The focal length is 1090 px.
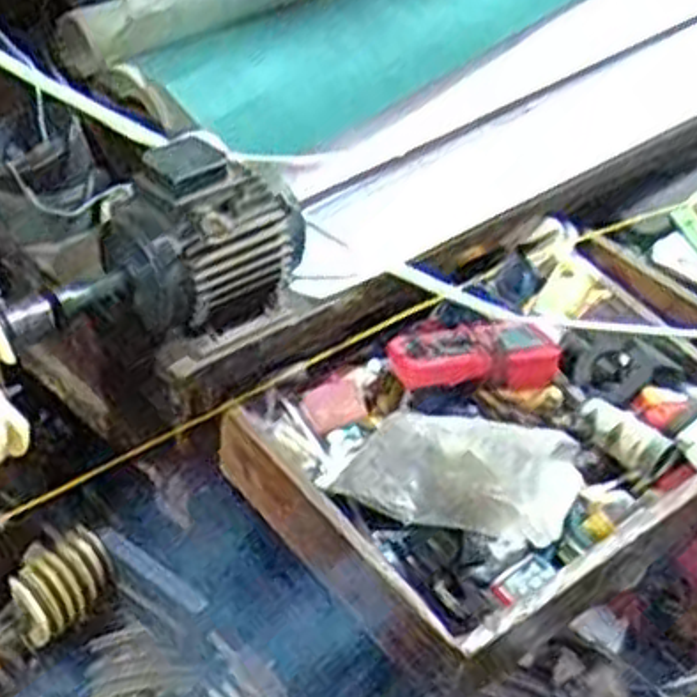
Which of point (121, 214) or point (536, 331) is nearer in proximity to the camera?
point (121, 214)

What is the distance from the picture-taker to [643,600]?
5.584 feet

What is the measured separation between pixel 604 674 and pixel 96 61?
1086 millimetres

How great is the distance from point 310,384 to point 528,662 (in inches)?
20.77

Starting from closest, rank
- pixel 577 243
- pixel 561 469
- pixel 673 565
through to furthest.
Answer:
pixel 561 469 → pixel 577 243 → pixel 673 565

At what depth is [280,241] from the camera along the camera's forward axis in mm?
1035

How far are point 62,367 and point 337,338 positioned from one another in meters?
0.34

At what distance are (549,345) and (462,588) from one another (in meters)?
0.31

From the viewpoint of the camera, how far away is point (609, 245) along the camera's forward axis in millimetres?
1467

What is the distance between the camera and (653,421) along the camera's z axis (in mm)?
1215

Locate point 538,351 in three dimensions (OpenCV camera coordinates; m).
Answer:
(0.209, 0.003, 1.217)

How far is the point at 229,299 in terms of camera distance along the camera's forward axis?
102.1 centimetres

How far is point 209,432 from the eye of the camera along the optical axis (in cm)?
116.6

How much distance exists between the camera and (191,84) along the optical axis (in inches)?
50.47

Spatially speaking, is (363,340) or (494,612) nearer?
(494,612)

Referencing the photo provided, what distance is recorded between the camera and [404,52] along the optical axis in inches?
55.48

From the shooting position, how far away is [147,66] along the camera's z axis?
4.158 feet

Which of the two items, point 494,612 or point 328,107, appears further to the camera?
point 328,107

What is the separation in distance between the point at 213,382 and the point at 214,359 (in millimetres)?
24

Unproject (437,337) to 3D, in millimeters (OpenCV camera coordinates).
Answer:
(98, -12, 1218)

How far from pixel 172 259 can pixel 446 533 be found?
0.37 meters

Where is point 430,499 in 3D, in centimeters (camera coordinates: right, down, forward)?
(7.8, 14.4, 104.1)

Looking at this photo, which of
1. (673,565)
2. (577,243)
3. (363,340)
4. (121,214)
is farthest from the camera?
(673,565)
